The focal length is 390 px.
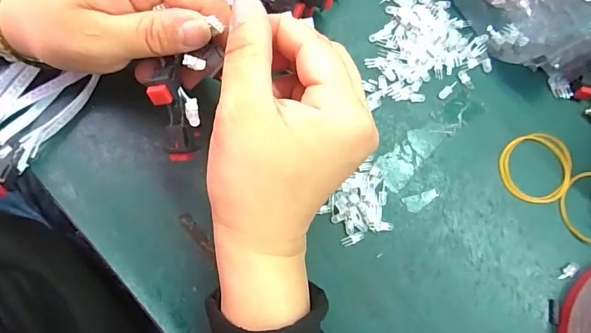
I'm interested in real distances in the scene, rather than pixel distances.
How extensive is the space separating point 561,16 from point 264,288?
27.9cm

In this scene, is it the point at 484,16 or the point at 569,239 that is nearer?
the point at 569,239

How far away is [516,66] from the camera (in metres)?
0.278

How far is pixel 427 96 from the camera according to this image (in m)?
0.273

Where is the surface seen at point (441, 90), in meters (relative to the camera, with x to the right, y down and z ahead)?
(0.101, -0.053, 0.273)

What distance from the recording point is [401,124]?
268mm

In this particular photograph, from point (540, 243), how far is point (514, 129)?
77mm

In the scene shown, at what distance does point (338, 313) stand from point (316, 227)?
0.177ft

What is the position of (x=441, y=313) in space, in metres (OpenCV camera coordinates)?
(0.092, 0.092, 0.248)

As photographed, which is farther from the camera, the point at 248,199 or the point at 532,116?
the point at 532,116

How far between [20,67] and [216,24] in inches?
6.23

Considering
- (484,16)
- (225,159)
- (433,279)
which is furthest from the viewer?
(484,16)

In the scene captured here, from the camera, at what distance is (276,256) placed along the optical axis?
0.176 metres

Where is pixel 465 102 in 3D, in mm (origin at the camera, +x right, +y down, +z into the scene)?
(118, -44, 274)

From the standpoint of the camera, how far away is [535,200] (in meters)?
0.259

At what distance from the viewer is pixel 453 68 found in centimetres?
27.7

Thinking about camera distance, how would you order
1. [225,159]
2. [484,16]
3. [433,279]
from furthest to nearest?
[484,16]
[433,279]
[225,159]

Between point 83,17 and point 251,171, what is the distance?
10.9 cm

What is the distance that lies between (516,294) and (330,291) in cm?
11.7

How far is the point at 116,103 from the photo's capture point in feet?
0.898

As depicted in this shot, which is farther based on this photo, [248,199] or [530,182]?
[530,182]

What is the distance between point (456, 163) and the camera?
265 millimetres

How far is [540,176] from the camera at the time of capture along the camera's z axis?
262mm
